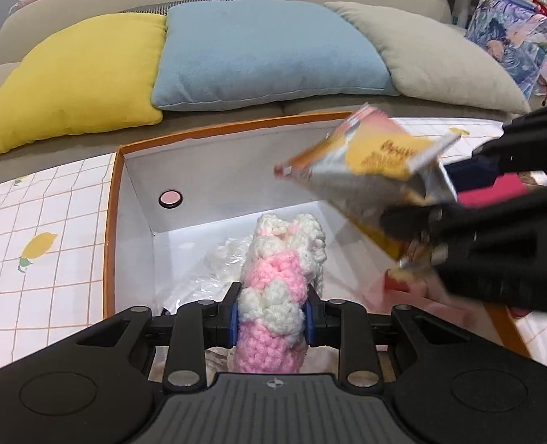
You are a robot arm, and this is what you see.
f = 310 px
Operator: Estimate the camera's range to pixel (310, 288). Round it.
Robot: 13 cm.
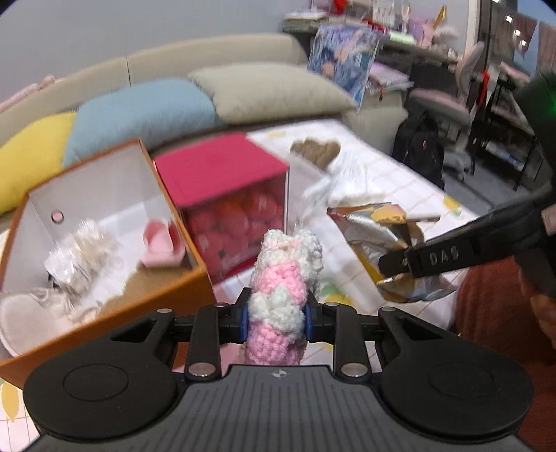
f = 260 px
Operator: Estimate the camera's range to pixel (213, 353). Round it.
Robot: 7 cm.
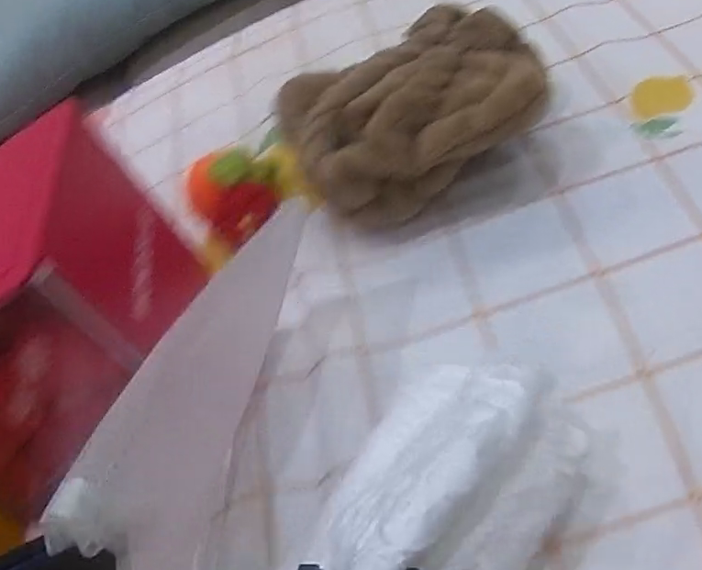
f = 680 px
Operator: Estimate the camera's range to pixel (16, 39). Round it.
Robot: 56 cm.
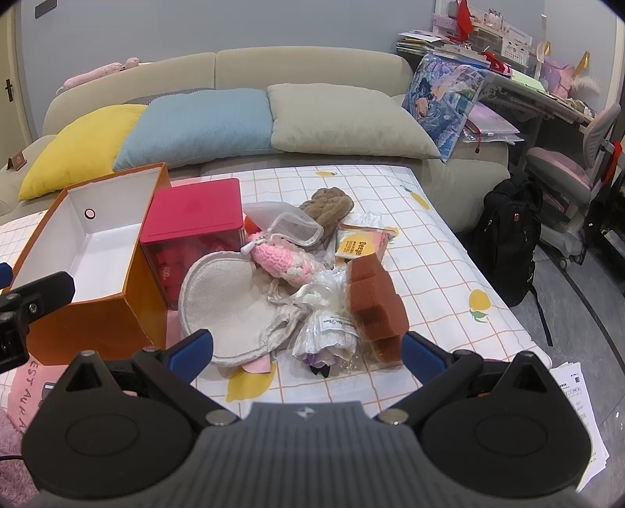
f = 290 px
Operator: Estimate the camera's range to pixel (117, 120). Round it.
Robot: 68 cm.
